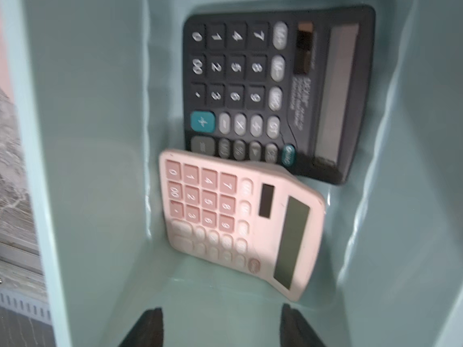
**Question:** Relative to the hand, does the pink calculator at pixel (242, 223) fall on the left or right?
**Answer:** From what I can see, right.

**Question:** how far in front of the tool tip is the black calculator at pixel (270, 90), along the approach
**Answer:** 15.0 centimeters more.

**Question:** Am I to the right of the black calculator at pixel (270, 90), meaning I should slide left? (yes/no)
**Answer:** No.

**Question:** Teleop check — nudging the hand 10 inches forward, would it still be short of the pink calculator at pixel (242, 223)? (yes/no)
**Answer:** No.

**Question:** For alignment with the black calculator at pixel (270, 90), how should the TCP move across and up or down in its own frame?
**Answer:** Go 3.4 centimeters right and 4.5 centimeters up.

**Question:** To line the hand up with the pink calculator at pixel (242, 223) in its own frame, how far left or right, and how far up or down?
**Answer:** Shift 1.4 centimeters right and 5.3 centimeters down.

